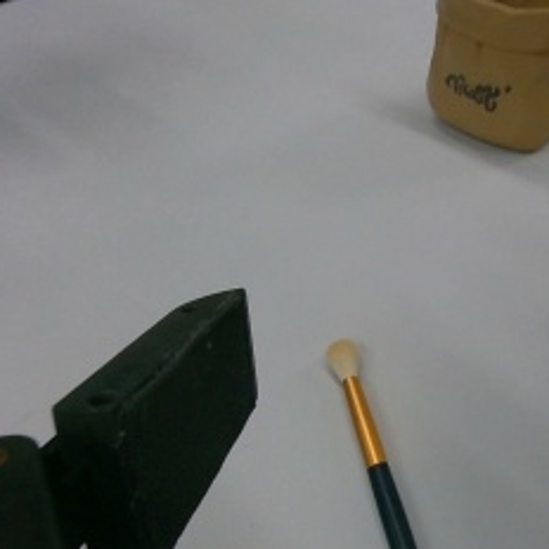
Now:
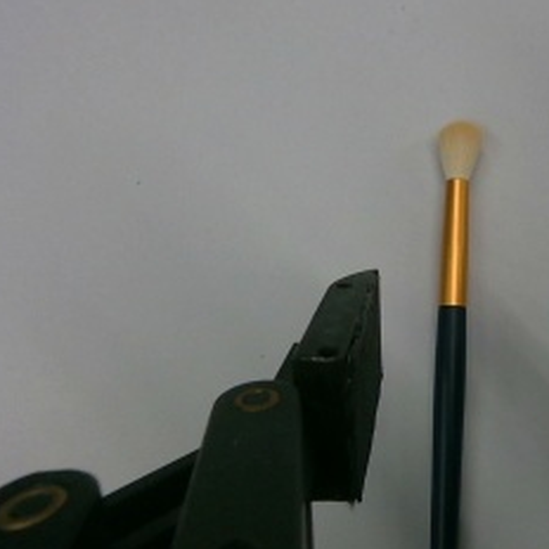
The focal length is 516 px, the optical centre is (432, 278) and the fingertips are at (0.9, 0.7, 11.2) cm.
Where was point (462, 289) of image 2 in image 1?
[380, 450]
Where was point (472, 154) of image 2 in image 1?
[354, 360]
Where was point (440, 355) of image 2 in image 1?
[380, 507]
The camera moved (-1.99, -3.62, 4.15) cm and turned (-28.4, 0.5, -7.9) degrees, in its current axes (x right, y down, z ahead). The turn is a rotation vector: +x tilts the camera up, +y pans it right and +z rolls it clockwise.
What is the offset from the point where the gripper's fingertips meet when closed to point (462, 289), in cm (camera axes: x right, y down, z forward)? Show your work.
In image 1: (380, 450)
Lens distortion: small
Without the rotation = (380, 450) rotated by (28.4, -0.5, 7.9) degrees = (372, 179)
Disparity in y = 179 - 289 = -110 px
Pixels from centre = 179 - 278 = -99 px
Depth = (focal length * move down - pixels from centre * move ahead) / disparity = (516 * (-3.62) - (-99) * 4.15) / (-110) = (-1867.92 - (-410.85)) / (-110) = -1457.07 / (-110) = 13.2 cm
Right of the camera = (x - centre x) * depth / focal length = (462 - 432) * 13.2 / 516 = 0.8 cm
Down from the camera = (y - centre y) * depth / focal length = (289 - 278) * 13.2 / 516 = 0.3 cm
Offset = (right, down, depth) - fingertips = (0.8, 0.3, 13.2) - (0.9, 0.7, 11.2) = (-0.1, -0.4, 2.0) cm
Is that point where the fingertips would close? no
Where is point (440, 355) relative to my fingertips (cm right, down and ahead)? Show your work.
In image 1: (380, 507)
Lens distortion: small
Without the rotation = (380, 507) rotated by (28.4, -0.5, 7.9) degrees = (368, 230)
Disparity in y = 230 - 355 = -125 px
Pixels from centre = 230 - 278 = -48 px
Depth = (focal length * move down - pixels from centre * move ahead) / disparity = (516 * (-3.62) - (-48) * 4.15) / (-125) = (-1867.92 - (-199.2)) / (-125) = -1668.72 / (-125) = 13.3 cm
Right of the camera = (x - centre x) * depth / focal length = (440 - 432) * 13.3 / 516 = 0.2 cm
Down from the camera = (y - centre y) * depth / focal length = (355 - 278) * 13.3 / 516 = 2.0 cm
Offset = (right, down, depth) - fingertips = (0.2, 2.0, 13.3) - (0.9, 0.7, 11.2) = (-0.7, 1.3, 2.1) cm
Is that point where the fingertips would close? no
